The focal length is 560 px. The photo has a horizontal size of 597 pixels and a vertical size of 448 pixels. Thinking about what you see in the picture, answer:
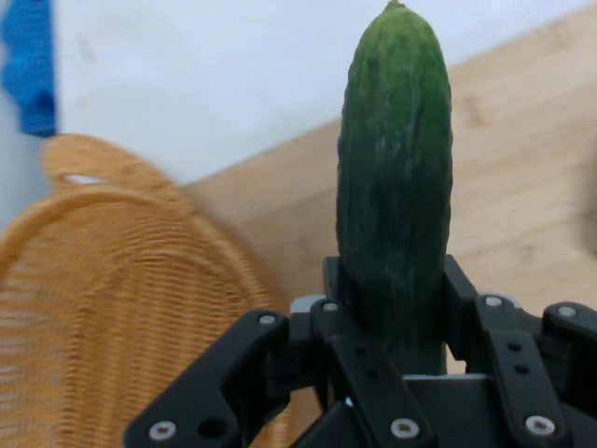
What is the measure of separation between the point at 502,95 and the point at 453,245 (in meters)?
0.097

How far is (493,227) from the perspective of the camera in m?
0.347

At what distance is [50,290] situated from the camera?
0.434 metres

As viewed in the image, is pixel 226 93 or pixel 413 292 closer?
pixel 413 292

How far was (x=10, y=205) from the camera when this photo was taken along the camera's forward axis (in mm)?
693

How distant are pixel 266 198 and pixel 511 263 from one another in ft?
0.547

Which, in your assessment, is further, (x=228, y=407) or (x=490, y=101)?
(x=490, y=101)

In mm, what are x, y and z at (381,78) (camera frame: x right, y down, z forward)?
(22, -39, 151)

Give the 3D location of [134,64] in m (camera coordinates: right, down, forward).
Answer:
(-0.132, -0.127, 0.456)

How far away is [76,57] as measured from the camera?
47.7cm

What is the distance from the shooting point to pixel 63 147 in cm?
41.4

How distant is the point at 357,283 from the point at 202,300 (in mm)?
257

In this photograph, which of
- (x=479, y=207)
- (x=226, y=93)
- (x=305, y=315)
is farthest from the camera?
(x=226, y=93)

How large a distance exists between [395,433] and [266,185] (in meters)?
0.315

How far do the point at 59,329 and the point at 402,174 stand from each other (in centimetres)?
36.7

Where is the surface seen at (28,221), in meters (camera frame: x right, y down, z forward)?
(-0.200, -0.001, 0.420)

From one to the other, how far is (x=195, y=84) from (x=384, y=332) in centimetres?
31.9

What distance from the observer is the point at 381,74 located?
15.1 centimetres

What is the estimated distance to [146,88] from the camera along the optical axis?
0.449 meters

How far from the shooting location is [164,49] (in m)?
0.447

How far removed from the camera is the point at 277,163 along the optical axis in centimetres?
39.7

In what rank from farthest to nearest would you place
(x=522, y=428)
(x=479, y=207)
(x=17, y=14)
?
(x=17, y=14)
(x=479, y=207)
(x=522, y=428)

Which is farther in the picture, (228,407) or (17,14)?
(17,14)
